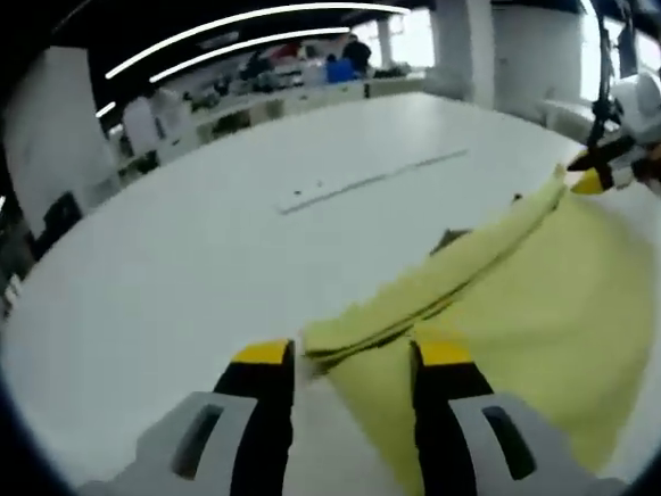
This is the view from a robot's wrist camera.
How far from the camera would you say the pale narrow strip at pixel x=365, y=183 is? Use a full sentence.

In this image, the depth of the pale narrow strip at pixel x=365, y=183 is roughly 26.9 centimeters.

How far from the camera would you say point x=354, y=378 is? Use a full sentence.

In this image, the depth of point x=354, y=378 is roughly 11.4 centimeters.

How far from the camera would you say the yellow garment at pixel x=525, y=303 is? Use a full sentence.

In this image, the depth of the yellow garment at pixel x=525, y=303 is roughly 11.8 centimeters.

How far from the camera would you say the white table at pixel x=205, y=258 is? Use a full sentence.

In this image, the depth of the white table at pixel x=205, y=258 is roughly 21.7 centimeters.

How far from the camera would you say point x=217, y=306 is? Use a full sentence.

In this image, the depth of point x=217, y=306 is roughly 17.0 centimeters.

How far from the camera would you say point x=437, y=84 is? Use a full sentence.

In this image, the depth of point x=437, y=84 is roughly 213.2 centimeters.

